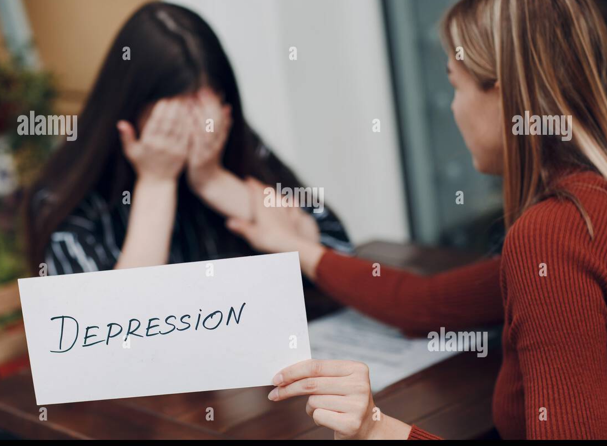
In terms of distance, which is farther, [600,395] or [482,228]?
[482,228]

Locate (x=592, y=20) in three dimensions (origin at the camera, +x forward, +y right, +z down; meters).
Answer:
(0.85, 0.35, -0.24)

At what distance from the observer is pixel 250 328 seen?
731 mm

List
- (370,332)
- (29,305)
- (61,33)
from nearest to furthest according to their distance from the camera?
(29,305) < (370,332) < (61,33)

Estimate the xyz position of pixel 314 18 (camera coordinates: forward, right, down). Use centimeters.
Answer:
(245, 4, -71)

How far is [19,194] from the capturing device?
251 cm

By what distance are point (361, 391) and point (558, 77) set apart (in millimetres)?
430

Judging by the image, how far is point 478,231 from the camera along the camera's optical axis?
2.68m

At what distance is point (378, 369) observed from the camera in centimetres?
108

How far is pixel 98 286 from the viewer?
2.36 ft

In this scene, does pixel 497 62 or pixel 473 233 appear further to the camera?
pixel 473 233

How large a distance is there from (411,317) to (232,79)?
1.81ft

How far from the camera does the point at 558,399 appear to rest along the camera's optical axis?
2.37 ft

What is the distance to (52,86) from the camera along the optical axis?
258 cm

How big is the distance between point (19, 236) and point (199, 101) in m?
1.38

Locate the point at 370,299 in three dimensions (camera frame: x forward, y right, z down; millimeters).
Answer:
(1231, 117, 134)

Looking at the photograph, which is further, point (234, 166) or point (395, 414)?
point (234, 166)

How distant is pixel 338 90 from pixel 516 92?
5.62 feet

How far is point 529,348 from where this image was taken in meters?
0.75

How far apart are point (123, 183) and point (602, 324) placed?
914 mm

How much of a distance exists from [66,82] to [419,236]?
178 cm

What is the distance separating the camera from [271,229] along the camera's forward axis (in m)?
1.36

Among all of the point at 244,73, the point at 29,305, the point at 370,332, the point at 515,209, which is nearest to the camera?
the point at 29,305
